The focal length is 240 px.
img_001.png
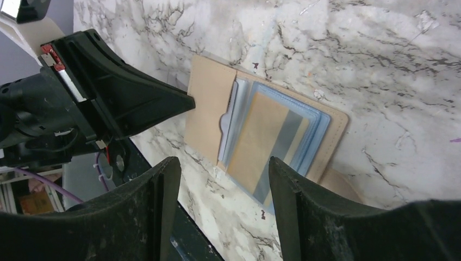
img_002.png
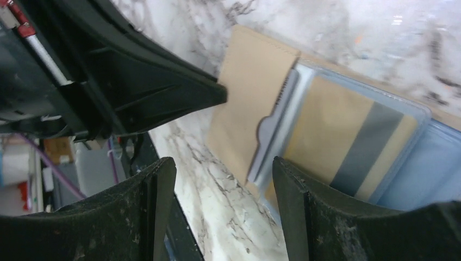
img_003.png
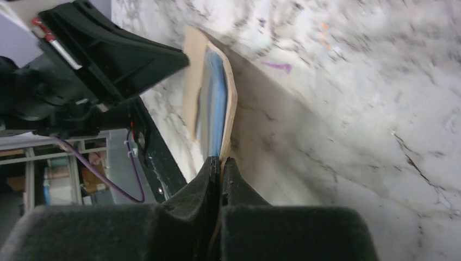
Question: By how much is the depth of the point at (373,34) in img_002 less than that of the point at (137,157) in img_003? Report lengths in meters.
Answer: 0.39 meters.

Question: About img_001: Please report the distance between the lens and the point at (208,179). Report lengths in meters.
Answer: 0.27 meters.

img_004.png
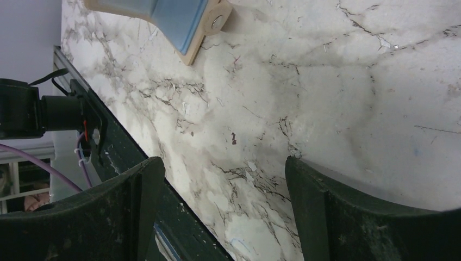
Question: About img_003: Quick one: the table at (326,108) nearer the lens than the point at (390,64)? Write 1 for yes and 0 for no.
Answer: 0

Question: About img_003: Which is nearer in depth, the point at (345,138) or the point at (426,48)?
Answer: The point at (426,48).

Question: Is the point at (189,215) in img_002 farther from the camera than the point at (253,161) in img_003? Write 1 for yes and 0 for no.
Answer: 1

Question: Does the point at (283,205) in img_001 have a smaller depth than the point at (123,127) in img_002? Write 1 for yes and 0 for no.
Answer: 1

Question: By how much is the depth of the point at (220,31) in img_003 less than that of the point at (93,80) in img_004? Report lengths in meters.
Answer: 0.21 meters.

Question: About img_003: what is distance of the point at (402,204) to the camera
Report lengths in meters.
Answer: 0.11 meters.

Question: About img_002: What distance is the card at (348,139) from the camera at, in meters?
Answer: 0.12 meters.

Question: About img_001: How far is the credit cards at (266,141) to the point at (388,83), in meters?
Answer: 0.10 meters.

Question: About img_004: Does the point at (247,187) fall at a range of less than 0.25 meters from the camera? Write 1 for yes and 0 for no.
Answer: 1

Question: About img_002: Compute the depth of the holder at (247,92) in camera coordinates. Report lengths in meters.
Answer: 0.17 meters.

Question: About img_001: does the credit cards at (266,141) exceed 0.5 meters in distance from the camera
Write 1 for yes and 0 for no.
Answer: 0

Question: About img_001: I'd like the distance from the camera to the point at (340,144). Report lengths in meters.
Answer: 0.16 meters.

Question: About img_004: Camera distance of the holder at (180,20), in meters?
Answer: 0.20 meters.

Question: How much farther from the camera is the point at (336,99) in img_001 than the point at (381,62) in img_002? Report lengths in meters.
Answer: 0.05 meters.

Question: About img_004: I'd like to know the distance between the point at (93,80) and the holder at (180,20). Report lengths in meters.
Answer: 0.29 meters.

